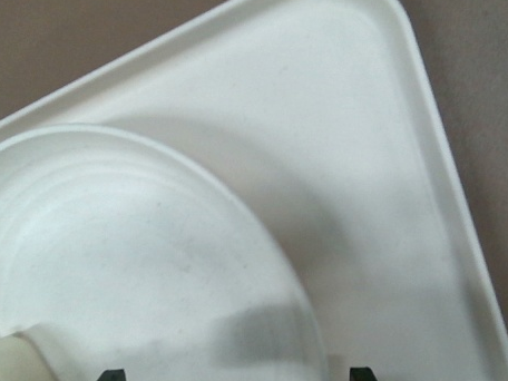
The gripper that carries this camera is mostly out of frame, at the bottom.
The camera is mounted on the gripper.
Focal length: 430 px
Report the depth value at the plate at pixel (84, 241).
19.1 cm
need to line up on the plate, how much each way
Left by 7.0 cm; up by 4.8 cm
